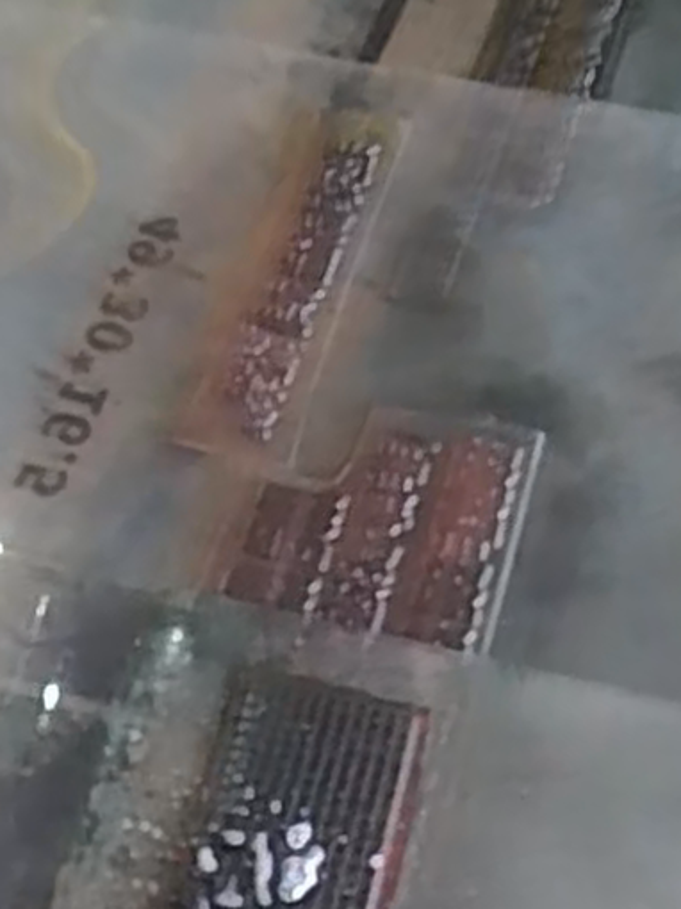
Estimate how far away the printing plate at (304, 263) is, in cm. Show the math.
Edge pixels: (349, 108), (229, 454)
Real size ≈ 14.5 cm
Size in pixels = √((349 - 229)² + (454 - 108)²) = 366 px
Focal length ≈ 1360 px
Distance = focal length · real size / size in pixels = 1360 · 14.5 / 366 = 53.9 cm
